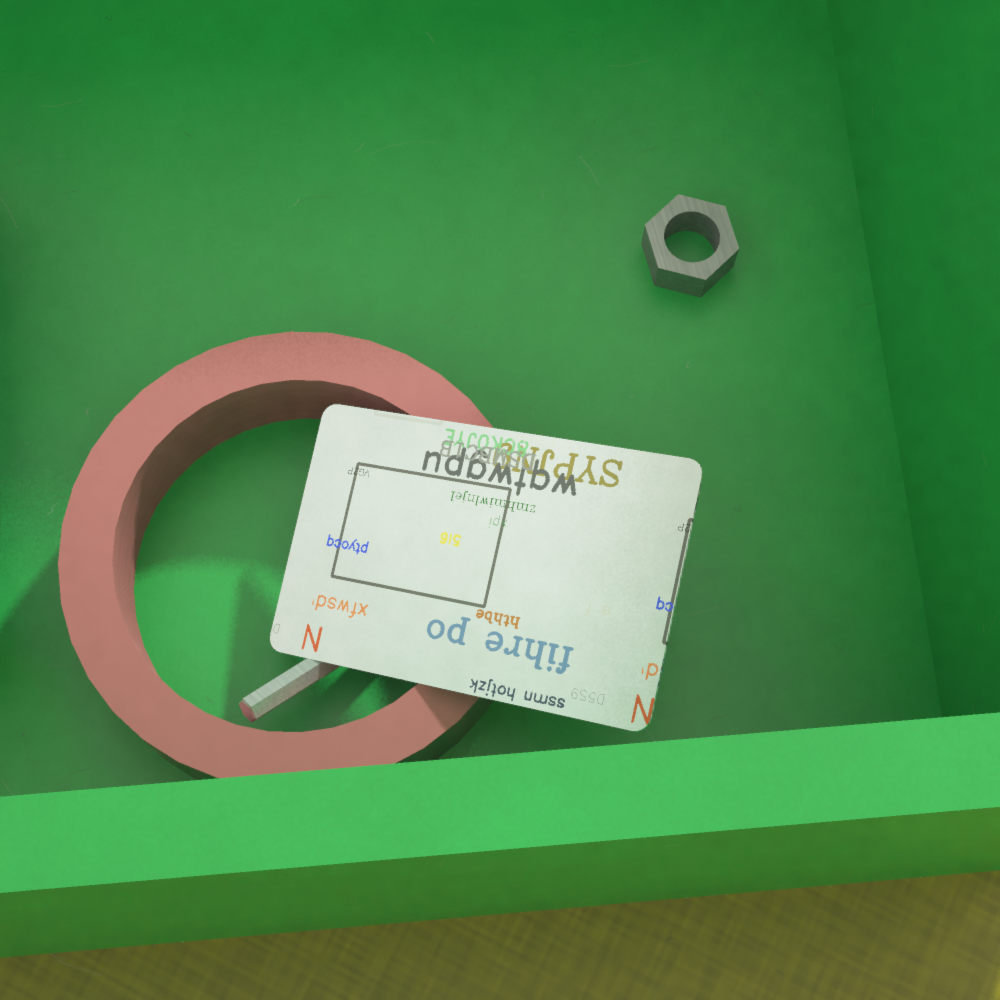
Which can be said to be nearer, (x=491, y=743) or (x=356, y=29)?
(x=491, y=743)

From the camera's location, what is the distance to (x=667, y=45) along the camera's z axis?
0.434 meters

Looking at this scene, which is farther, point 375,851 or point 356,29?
point 356,29

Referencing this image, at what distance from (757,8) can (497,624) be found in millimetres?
178

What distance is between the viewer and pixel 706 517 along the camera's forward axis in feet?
1.305

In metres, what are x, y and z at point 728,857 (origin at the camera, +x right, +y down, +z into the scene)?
(0.038, 0.060, 0.300)

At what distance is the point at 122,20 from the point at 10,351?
89 millimetres

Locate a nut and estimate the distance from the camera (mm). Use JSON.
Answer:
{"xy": [700, 223], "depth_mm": 414}

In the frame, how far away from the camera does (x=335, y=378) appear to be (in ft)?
1.251

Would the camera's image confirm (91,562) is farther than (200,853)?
Yes

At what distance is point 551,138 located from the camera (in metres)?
0.426

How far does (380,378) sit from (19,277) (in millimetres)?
95

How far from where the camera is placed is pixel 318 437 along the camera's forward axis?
0.381m

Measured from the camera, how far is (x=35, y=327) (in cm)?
41.0

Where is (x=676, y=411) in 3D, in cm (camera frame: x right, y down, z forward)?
(4.0, -2.0, 40.5)

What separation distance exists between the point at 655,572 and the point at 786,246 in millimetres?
109

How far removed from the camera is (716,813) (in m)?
0.262

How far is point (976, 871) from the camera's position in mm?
376
